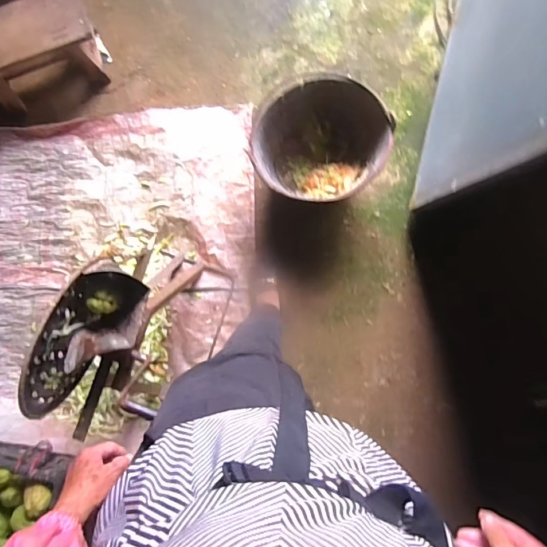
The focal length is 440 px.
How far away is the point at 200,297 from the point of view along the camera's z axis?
1287 mm

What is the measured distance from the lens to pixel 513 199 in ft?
4.352

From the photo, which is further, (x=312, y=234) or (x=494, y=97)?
(x=312, y=234)

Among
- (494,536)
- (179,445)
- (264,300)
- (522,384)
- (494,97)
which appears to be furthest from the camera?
(522,384)

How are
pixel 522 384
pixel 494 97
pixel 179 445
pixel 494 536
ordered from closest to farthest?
pixel 179 445 → pixel 494 536 → pixel 494 97 → pixel 522 384

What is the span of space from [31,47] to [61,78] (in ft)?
0.667

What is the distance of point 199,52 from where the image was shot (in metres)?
1.295

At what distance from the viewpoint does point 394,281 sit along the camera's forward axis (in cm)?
128.1

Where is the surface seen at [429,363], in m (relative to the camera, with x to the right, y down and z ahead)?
(0.433, 0.245, 1.293)

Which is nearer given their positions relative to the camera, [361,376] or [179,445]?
[179,445]

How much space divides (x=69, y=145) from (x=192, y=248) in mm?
506

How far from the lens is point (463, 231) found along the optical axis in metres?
1.486

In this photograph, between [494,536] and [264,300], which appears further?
[264,300]

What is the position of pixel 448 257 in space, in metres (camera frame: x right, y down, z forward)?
(0.595, -0.063, 1.543)

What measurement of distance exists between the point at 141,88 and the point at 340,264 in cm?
82.1

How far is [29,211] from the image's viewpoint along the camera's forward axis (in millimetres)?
1288

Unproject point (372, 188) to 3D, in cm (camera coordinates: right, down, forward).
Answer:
(28.8, -25.1, 127.7)

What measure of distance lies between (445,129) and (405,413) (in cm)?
76.7

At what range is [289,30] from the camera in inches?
50.44

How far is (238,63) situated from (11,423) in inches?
49.24

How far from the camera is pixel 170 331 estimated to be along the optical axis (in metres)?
1.270

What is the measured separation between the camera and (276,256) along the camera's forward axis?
1270 mm

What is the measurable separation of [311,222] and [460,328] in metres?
0.687
